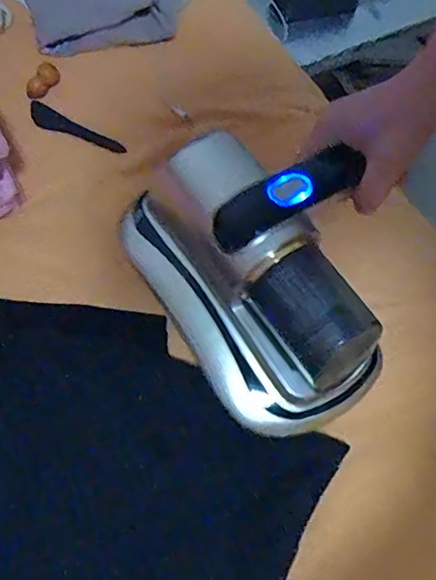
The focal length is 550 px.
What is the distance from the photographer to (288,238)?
0.364m

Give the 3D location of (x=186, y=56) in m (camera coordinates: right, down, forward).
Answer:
(-0.039, -0.298, 0.674)

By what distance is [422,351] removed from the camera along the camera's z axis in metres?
0.493

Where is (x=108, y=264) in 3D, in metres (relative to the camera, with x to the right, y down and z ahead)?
(-0.109, -0.025, 0.546)

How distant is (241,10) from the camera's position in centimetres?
71.5

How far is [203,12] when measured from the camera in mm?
682

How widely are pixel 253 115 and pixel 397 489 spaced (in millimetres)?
393

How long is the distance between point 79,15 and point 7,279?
33.0 cm

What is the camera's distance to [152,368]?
1.543ft

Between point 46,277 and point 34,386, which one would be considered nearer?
point 34,386

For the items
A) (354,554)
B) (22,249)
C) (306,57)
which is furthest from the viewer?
(306,57)

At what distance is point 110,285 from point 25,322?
0.365ft

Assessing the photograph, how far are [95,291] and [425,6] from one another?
71.9 cm

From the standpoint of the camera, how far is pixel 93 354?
463mm

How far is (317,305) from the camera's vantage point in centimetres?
37.2

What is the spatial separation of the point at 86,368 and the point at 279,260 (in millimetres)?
195

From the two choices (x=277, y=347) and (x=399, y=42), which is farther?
(x=399, y=42)

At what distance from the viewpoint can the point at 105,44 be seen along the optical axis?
2.087ft

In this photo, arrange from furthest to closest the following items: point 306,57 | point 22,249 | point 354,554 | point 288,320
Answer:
point 306,57, point 22,249, point 354,554, point 288,320

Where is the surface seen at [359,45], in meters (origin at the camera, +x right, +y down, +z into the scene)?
(0.215, -0.371, 0.813)

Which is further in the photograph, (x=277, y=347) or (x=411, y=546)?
(x=411, y=546)

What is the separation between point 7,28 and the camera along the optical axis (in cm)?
63.0

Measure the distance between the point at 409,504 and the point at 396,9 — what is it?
72.8cm
